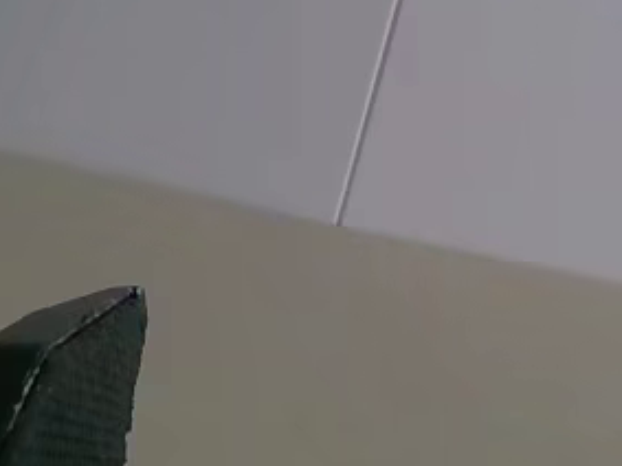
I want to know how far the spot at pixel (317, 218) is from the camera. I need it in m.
0.671 m
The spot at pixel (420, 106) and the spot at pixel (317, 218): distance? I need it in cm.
11.7 cm
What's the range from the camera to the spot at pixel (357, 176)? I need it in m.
0.664 m
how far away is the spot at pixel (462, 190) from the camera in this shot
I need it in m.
0.677 m
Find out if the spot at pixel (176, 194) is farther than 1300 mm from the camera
nope
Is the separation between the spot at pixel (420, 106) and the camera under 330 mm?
nope
